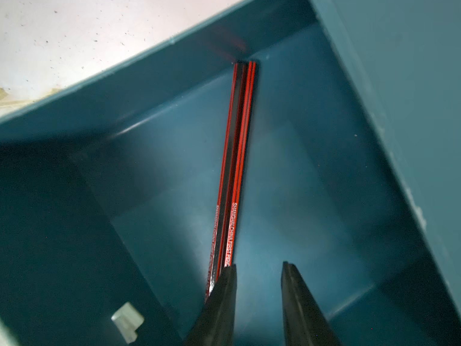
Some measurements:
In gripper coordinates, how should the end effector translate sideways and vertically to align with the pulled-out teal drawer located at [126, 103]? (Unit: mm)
Left: 66 mm, up: 66 mm
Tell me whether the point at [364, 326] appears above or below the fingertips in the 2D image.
Below
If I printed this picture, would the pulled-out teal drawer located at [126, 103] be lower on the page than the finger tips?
No
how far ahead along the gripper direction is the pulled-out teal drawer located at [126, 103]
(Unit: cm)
3.9 cm
